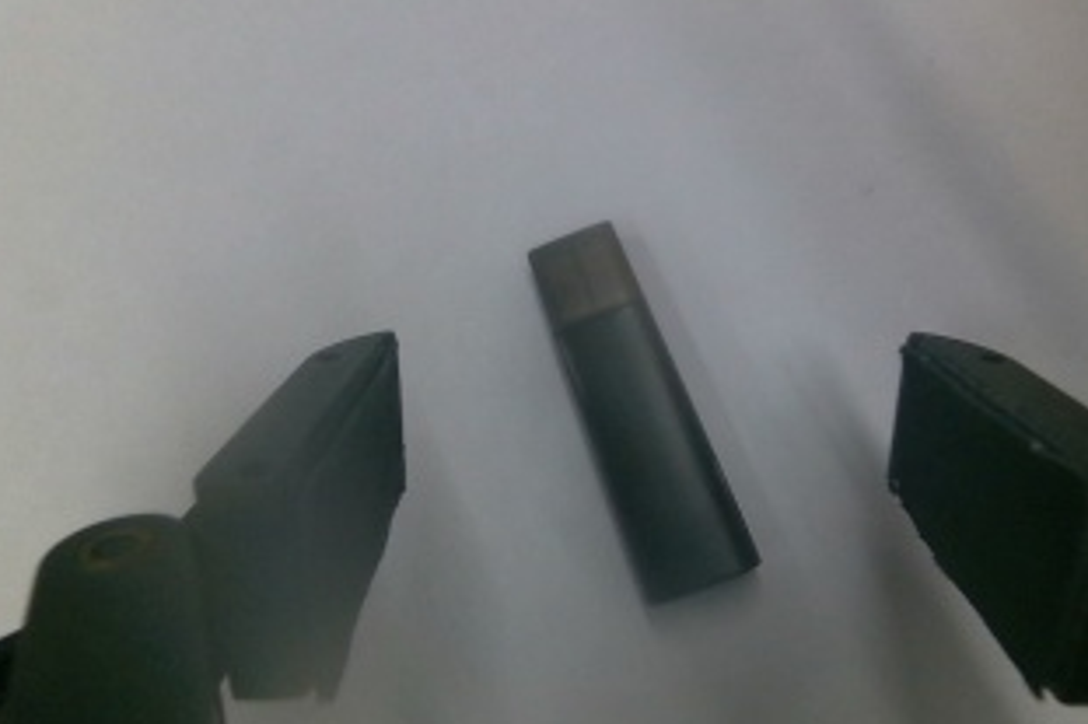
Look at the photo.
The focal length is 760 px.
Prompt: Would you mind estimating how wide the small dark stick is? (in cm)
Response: 1.7

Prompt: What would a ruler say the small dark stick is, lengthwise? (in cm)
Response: 6.1

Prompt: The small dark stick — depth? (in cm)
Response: 12.1

